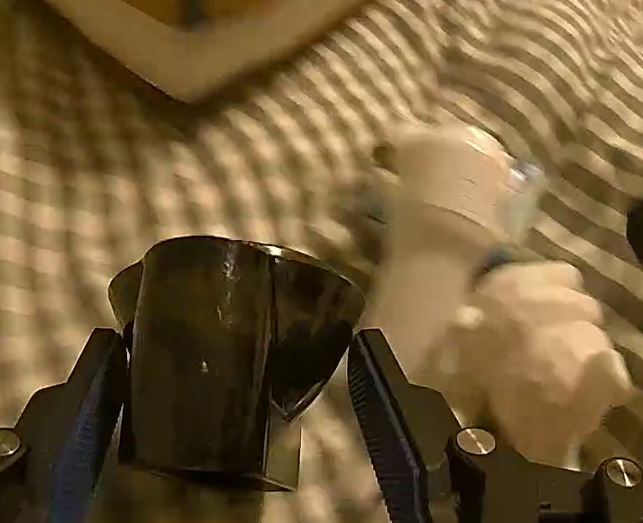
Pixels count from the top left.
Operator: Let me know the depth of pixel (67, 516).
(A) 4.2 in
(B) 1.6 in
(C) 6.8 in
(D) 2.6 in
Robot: (D) 2.6 in
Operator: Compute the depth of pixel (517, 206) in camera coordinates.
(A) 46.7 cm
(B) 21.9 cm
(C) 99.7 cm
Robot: (B) 21.9 cm
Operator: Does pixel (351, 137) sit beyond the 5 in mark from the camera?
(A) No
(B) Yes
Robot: (B) Yes
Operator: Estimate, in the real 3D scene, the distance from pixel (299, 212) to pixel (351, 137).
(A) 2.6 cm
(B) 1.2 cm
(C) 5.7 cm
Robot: (C) 5.7 cm
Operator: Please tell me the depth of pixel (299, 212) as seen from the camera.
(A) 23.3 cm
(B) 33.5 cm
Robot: (A) 23.3 cm
